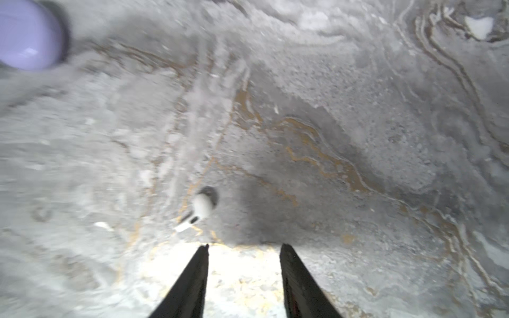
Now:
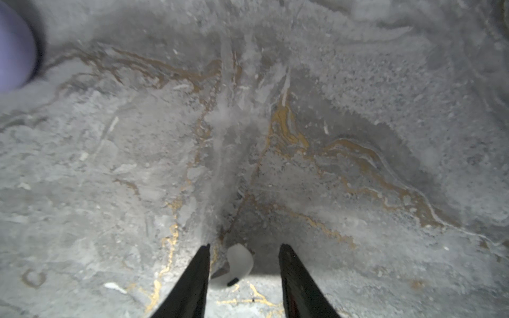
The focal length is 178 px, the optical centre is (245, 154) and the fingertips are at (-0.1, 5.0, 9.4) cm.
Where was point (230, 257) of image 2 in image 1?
[196, 206]
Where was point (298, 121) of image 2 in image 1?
[254, 102]
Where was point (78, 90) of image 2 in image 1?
[91, 72]
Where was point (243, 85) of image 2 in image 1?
[214, 74]
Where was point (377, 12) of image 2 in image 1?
[318, 24]
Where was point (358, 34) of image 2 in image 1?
[303, 39]
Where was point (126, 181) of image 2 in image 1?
[120, 141]
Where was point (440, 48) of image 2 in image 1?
[366, 52]
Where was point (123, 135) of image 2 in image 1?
[121, 107]
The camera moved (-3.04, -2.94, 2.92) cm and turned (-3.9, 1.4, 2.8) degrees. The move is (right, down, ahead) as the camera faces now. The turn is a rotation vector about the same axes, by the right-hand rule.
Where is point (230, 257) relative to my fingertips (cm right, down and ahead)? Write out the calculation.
Match in image 1: (196, 206)
Lens distortion: small
Without the rotation = (196, 206) rotated by (3.9, -1.4, -2.8) degrees = (194, 196)
Shift in y = 196 − 257 = -61 px
Pixels from centre = 196 − 154 = 42 px
Depth = (focal length × move down − pixels from centre × move ahead) ÷ shift = (178 × (-2.94) − 42 × 2.92) ÷ (-61) = (-523.32 − 122.64) ÷ (-61) = -645.96 ÷ (-61) = 10.6 cm
Right of the camera ≈ -0.9 cm
Down from the camera ≈ 5.7 cm
Offset = (right, down, depth) − fingertips = (-0.9, 5.7, 10.6) − (-0.1, 5.0, 9.4) = (-0.8, 0.7, 1.2) cm
Between the fingers? maybe
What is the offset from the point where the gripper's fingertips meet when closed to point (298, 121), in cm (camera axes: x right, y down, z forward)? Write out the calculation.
Match in image 1: (254, 102)
Lens distortion: small
Without the rotation = (254, 102) rotated by (3.9, -1.4, -2.8) degrees = (247, 88)
Shift in x = 247 − 298 = -51 px
Pixels from centre = 247 − 245 = 2 px
Depth = (focal length × move right − pixels from centre × move ahead) ÷ shift = (178 × (-3.04) − 2 × 2.92) ÷ (-51) = (-541.12 − 5.84) ÷ (-51) = -546.96 ÷ (-51) = 10.7 cm
Right of the camera = (x − centre x) × depth ÷ focal length = (298 − 245) × 10.7 ÷ 178 = 3.2 cm
Down from the camera = (y − centre y) × depth ÷ focal length = (121 − 154) × 10.7 ÷ 178 = -2.0 cm
Offset = (right, down, depth) − fingertips = (3.2, -2.0, 10.7) − (-0.1, 5.0, 9.4) = (3.3, -7.0, 1.3) cm
Between the fingers? no
